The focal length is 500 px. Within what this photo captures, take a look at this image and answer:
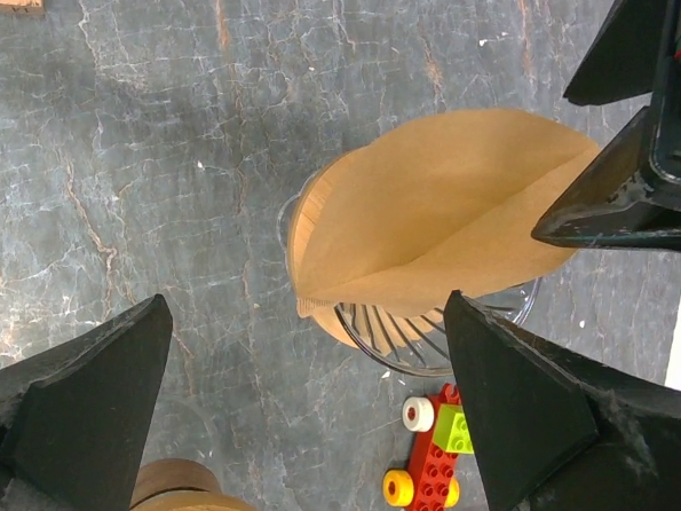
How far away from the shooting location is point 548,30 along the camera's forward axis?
1.453 ft

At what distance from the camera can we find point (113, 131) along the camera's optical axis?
301 mm

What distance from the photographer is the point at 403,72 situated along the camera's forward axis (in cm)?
38.5

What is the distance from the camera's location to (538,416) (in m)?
0.092

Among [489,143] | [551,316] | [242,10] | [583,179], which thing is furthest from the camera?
[551,316]

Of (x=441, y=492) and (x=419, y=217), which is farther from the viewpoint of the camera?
(x=441, y=492)

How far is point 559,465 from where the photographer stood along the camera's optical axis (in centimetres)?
8.5

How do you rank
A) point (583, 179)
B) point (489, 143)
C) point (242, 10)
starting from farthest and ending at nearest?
point (242, 10) → point (489, 143) → point (583, 179)

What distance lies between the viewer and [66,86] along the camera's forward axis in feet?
0.940

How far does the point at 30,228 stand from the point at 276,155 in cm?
16.4

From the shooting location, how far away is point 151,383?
0.128 meters

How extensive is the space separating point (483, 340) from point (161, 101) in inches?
10.63

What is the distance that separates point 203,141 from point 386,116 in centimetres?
14.3

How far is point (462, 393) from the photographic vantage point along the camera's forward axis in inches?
5.33

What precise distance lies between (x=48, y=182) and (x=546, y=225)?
0.903 feet

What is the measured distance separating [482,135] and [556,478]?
0.469 ft

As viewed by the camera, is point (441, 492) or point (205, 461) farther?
point (441, 492)

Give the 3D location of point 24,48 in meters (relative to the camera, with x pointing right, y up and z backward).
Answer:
(-0.184, 0.121, -0.275)

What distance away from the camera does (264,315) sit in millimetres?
358

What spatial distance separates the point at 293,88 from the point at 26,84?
0.167 metres

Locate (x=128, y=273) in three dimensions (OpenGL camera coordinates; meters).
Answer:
(-0.138, -0.012, -0.314)

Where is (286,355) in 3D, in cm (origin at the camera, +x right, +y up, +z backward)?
(-4.1, -7.5, -37.0)
